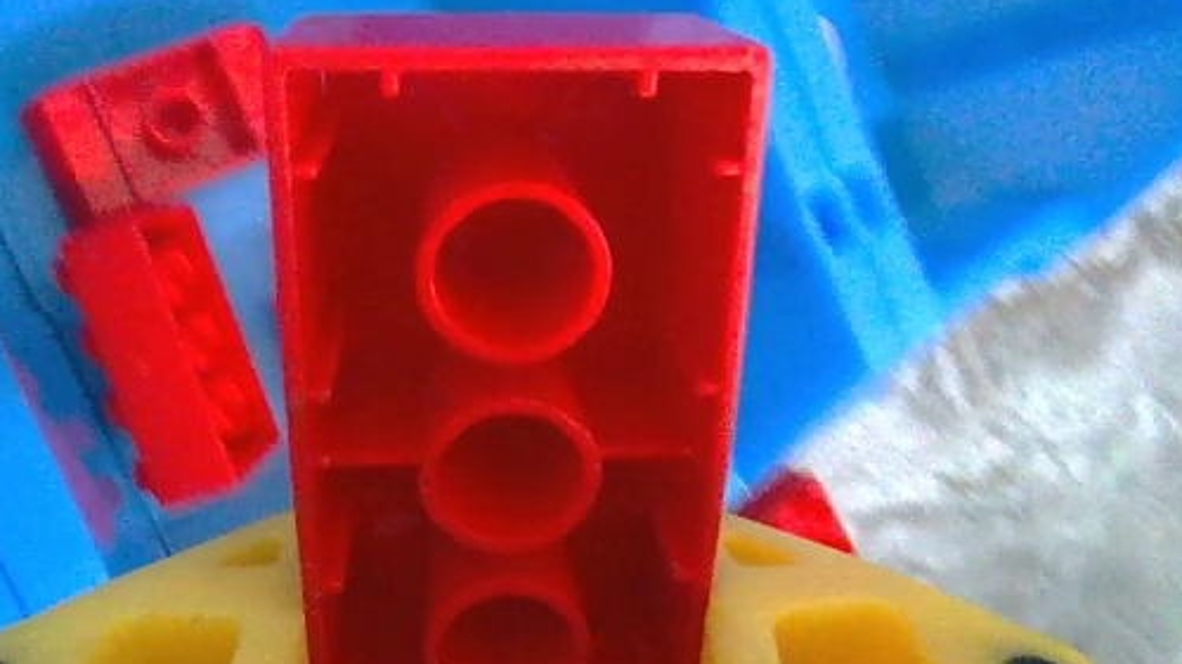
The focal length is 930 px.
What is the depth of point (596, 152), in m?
0.076
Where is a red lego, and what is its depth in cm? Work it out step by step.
Position in the image: (516, 194)
Edge pixels: (289, 399), (734, 399)
Apparent size = 734 - 289 = 445 px
Real size ≈ 3.3 cm
Depth = focal length * real size / apparent size = 930 * 3.3 / 445 = 6.9 cm
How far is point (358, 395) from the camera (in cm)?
7.7
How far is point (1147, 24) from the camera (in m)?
0.255
